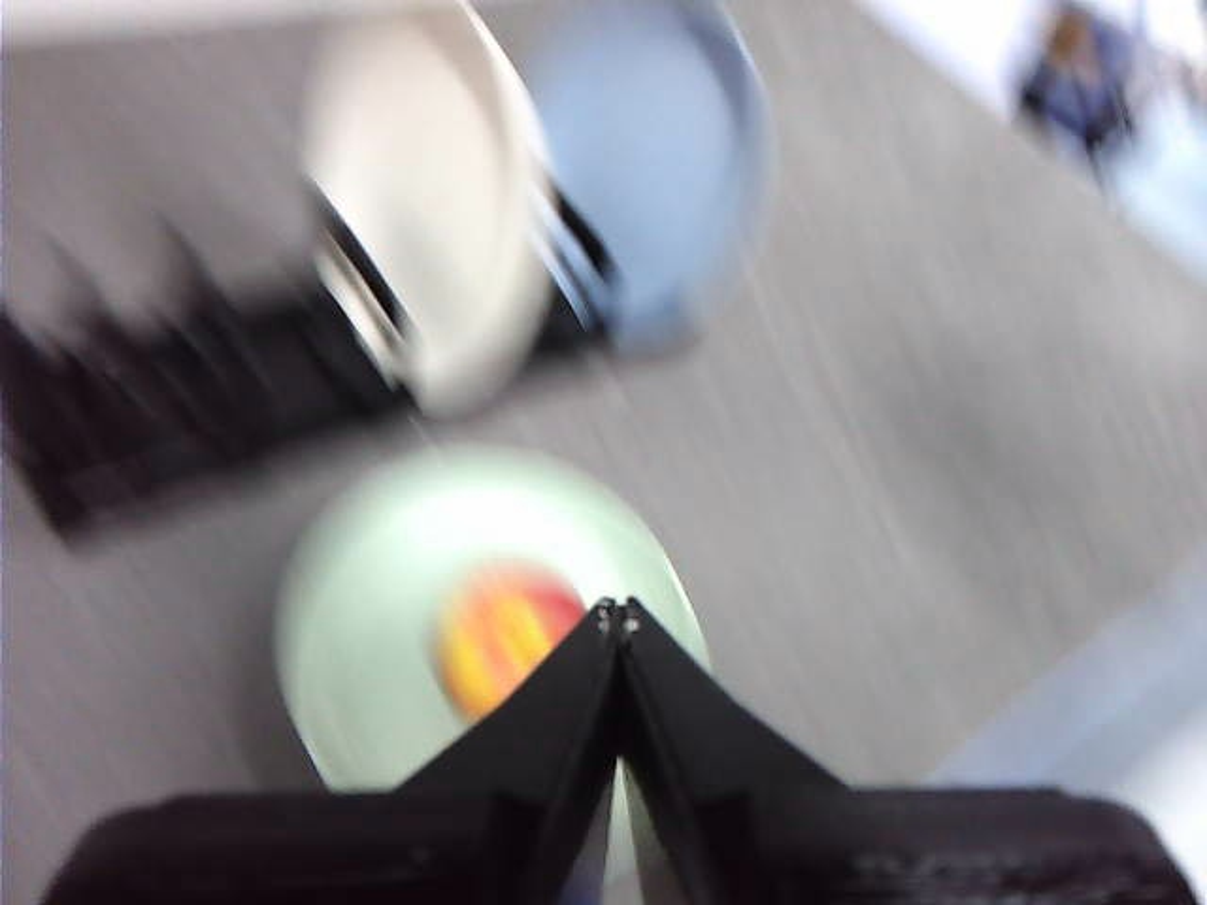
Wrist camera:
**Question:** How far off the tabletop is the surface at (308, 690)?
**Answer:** 2.0 cm

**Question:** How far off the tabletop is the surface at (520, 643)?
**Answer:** 7.0 cm

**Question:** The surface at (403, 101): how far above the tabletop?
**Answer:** 12.5 cm

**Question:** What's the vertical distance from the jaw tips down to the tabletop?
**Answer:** 29.5 cm

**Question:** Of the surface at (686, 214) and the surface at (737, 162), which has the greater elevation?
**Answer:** The surface at (737, 162)

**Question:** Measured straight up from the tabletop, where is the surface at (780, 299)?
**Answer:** 0.0 cm

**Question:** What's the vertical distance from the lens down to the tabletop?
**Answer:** 41.4 cm

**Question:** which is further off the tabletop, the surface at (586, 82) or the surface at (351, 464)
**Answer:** The surface at (586, 82)

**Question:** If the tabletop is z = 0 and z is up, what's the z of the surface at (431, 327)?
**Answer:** 5.0 cm

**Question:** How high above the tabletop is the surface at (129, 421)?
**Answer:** 2.1 cm

